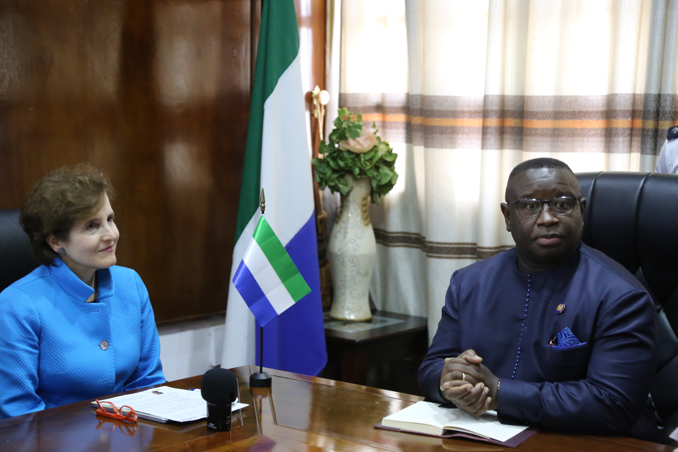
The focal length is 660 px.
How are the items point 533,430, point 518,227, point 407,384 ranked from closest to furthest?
point 533,430
point 518,227
point 407,384

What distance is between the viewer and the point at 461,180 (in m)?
3.01

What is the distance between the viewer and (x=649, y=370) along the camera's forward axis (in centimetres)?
144

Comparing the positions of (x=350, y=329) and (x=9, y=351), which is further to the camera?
(x=350, y=329)

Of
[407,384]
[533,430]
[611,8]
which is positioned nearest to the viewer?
[533,430]

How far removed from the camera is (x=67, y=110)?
2422 millimetres

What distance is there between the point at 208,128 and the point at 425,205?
1.05 m

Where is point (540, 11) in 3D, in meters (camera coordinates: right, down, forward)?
(0.85, -0.90, 2.78)

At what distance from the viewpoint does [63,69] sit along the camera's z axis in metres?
2.40

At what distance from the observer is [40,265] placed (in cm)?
184

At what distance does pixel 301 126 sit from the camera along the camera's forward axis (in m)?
2.94

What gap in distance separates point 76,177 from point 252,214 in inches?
42.3

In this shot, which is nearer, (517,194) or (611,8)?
(517,194)

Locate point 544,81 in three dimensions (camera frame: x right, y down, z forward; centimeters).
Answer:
(87, -61, 280)

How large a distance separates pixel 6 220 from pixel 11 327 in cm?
34

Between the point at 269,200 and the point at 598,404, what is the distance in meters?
1.77

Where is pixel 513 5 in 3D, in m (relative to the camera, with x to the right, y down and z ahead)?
(0.75, -0.95, 2.84)

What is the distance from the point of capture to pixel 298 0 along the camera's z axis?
329cm

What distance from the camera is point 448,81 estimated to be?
119 inches

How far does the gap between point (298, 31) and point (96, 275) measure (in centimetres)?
158

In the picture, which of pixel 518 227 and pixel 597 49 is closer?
pixel 518 227

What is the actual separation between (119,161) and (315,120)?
1111mm

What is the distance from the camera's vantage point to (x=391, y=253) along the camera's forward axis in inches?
131
